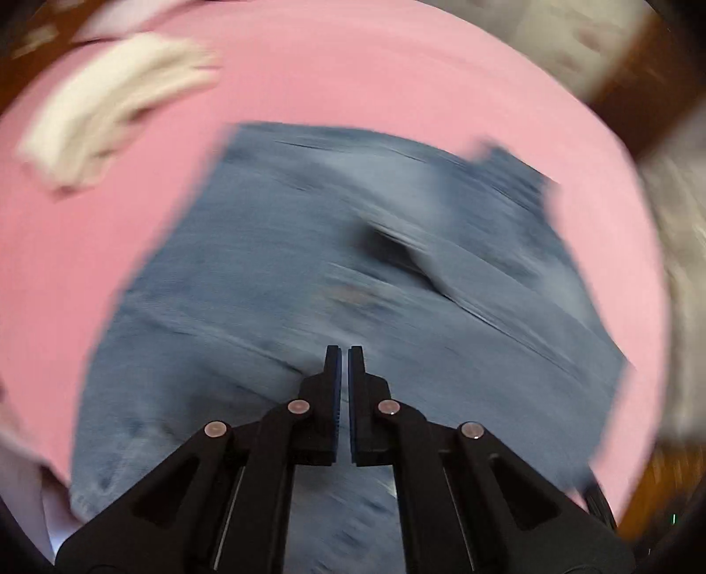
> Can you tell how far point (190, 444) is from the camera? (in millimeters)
52 mm
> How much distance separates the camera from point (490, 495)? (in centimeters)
4.1 cm
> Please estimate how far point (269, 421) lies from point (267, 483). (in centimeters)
2.3 cm
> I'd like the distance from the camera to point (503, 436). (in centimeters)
20.7 cm
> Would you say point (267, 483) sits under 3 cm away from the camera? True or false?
false
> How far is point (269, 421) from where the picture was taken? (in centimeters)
6.7 cm
